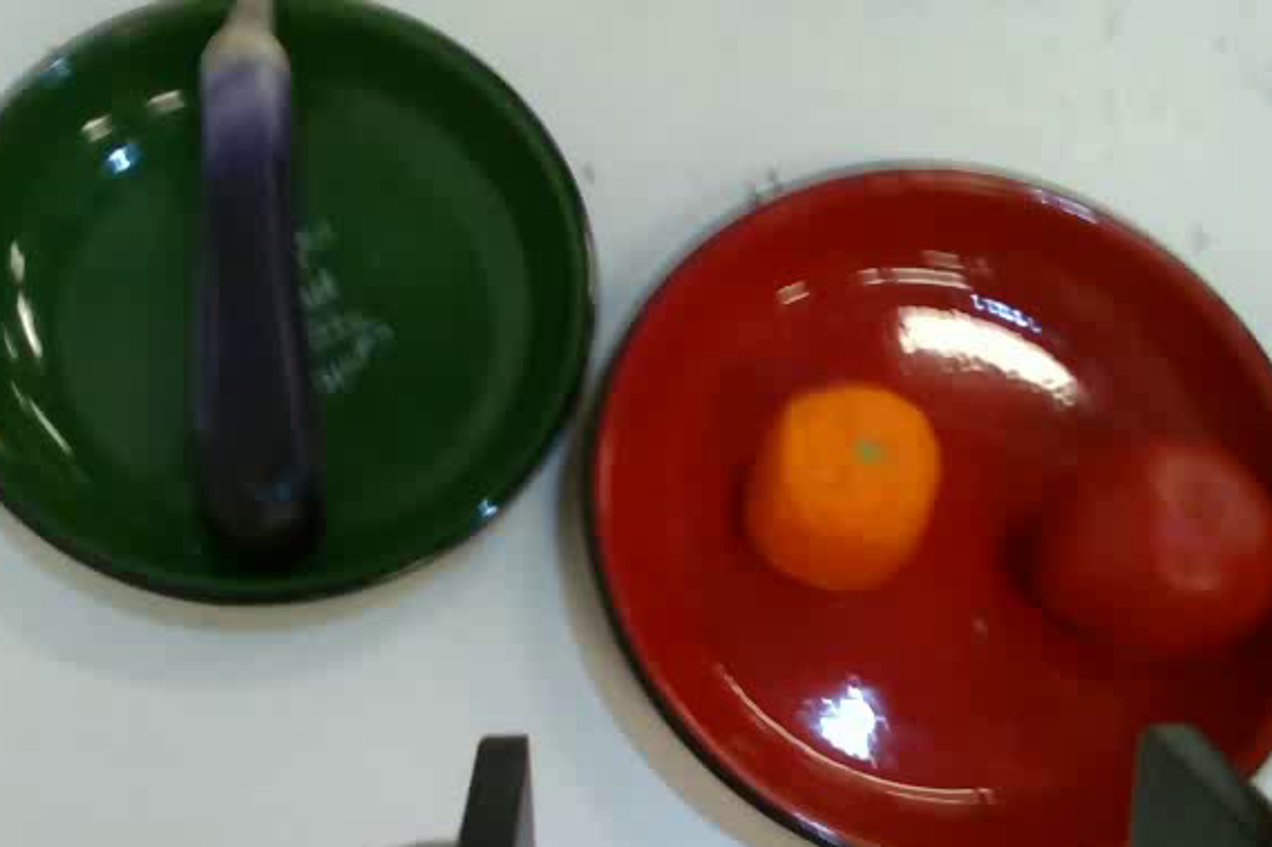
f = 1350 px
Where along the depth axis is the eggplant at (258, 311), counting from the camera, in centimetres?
about 43.6 centimetres

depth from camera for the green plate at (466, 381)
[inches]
about 18.6 inches

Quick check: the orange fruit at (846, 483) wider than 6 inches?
no

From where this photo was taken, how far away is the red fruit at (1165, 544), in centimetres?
about 41.9 centimetres

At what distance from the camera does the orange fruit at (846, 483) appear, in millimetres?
about 420 millimetres

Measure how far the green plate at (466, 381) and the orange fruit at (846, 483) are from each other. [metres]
about 0.138 metres

